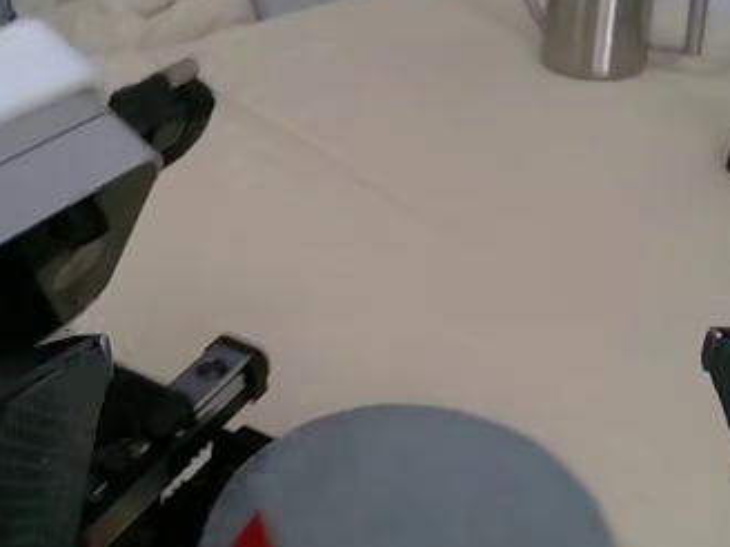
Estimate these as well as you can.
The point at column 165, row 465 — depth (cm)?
The point at column 165, row 465 sits about 16.8 cm away.
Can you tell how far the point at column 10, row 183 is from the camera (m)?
Its depth is about 0.118 m.
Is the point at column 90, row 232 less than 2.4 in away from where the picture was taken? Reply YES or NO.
NO
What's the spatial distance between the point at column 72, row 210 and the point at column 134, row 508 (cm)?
About 6.6 cm.
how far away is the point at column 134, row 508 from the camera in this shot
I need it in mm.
It's roughly 163 mm from the lens.
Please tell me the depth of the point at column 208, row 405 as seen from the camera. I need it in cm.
The camera is 17.9 cm from the point at column 208, row 405.
